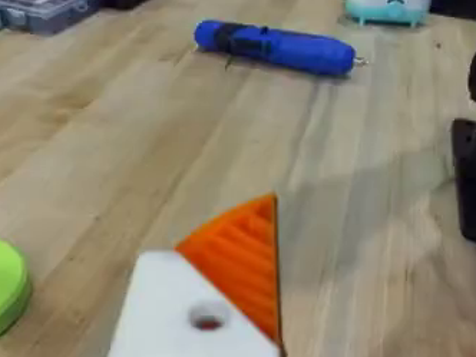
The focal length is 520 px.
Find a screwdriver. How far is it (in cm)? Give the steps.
Location: (275, 48)
Opposite edges: (193, 36), (356, 60)
Span in pixels = sqrt((356 - 193)**2 + (60 - 36)**2) = 165 px
Actual span ~ 21.0 cm
Depth = focal length * actual span / span in pixels = 520 * 21.0 / 165 = 66.2 cm
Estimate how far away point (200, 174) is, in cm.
46.8
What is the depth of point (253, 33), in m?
0.655
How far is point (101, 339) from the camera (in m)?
0.323
